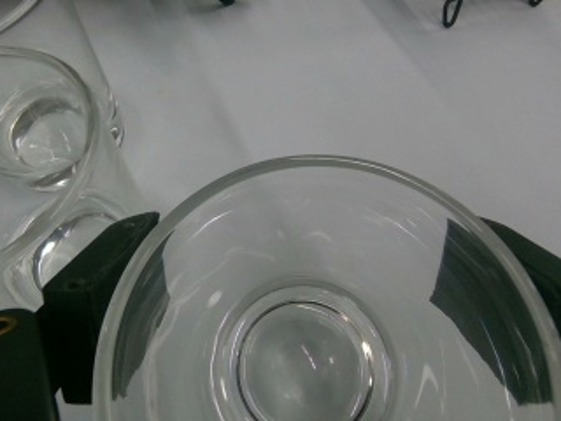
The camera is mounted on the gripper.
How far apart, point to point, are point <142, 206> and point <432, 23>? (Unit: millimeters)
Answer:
203 millimeters.
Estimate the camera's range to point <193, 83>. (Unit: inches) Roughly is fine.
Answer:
8 inches.
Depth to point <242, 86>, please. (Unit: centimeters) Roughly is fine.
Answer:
21 centimeters.
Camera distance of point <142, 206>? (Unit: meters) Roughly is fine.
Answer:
0.18 meters.
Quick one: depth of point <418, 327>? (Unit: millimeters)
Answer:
126 millimeters.
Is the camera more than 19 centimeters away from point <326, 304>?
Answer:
No.
